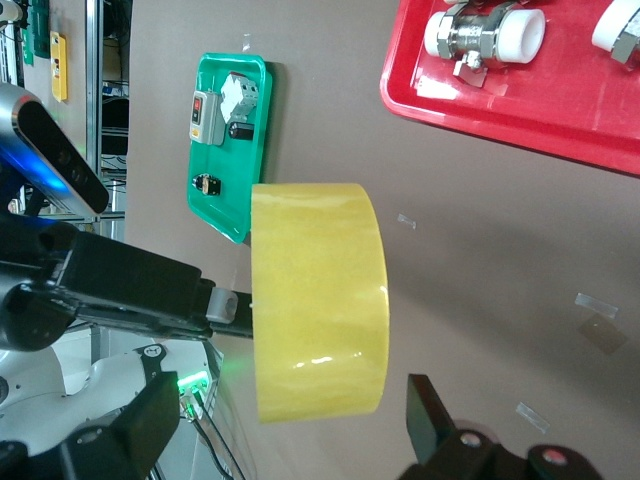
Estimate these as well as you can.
Suppose the tape and the yellow roll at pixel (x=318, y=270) switched positions. On which side of the yellow roll would the tape then be, right or left?
(A) right (B) left
(B) left
Suppose the tape is centered in the frame; which way should the camera turn to center the yellow roll instead, right or left?
(A) left (B) right
(A) left
Would the tape need a longer hook than the yellow roll to pull it in to the camera?
(A) no (B) yes
(B) yes
